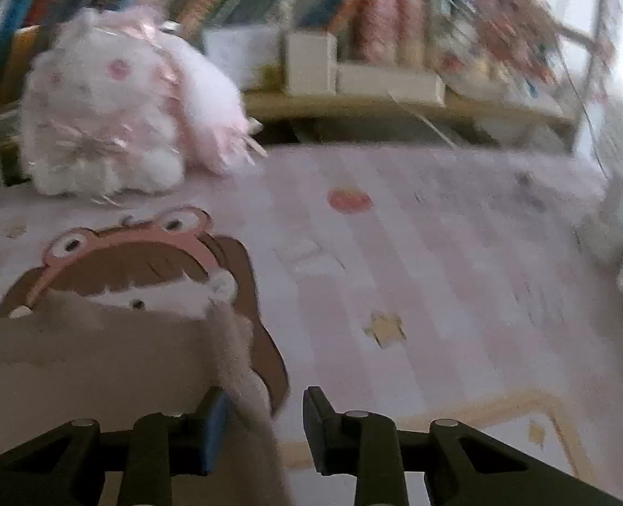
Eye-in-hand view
What's farther from the viewpoint: pixel (95, 383) or pixel (0, 280)?
When pixel (95, 383) and pixel (0, 280) are compared by camera distance, the farther is pixel (0, 280).
Could you estimate how far pixel (456, 332) is from the camera?
The distance from the camera to pixel (456, 332) is 0.239 meters.
Need the farther of pixel (576, 454) and pixel (487, 295) from the camera.
Of pixel (576, 454) and pixel (487, 295), the more distant from the viewpoint is pixel (487, 295).
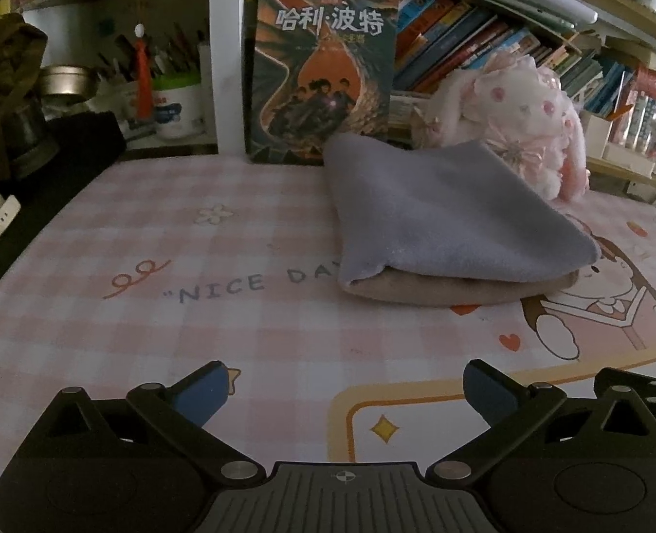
What's farther from the viewpoint: pixel (359, 37) or pixel (636, 280)?
When pixel (359, 37) and pixel (636, 280) are compared by camera distance, the farther is pixel (359, 37).
Could you estimate how far pixel (88, 238) is from the camera?
The distance from the camera to pixel (88, 238) is 0.303 meters.
Need the farther of pixel (73, 357) and pixel (555, 32) from the camera.
Of pixel (73, 357) and pixel (555, 32), the more distant from the viewpoint is pixel (555, 32).
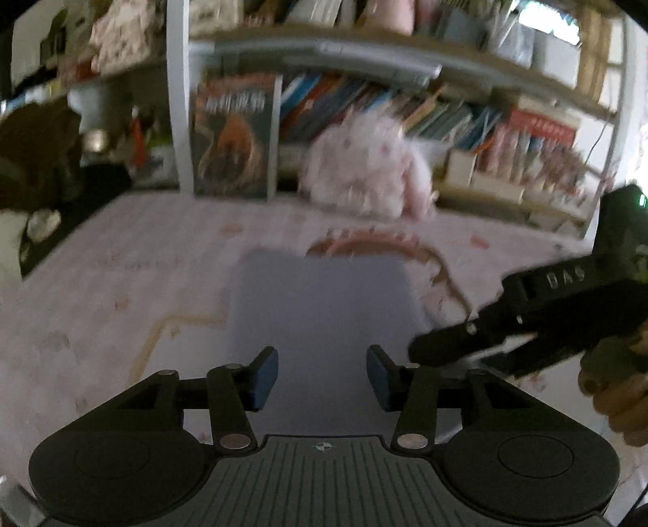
What's farther from the viewpoint: pixel (206, 353) or pixel (491, 418)?
When pixel (206, 353) and pixel (491, 418) are compared by camera distance, the farther is pixel (206, 353).
Could you estimate how far pixel (194, 191) is from the camera?
The distance from the camera to pixel (194, 191) is 0.540 meters.
Need the farther of pixel (389, 31) and pixel (418, 80) from the camera.
Of pixel (389, 31) and pixel (418, 80), the more distant from the viewpoint is pixel (418, 80).
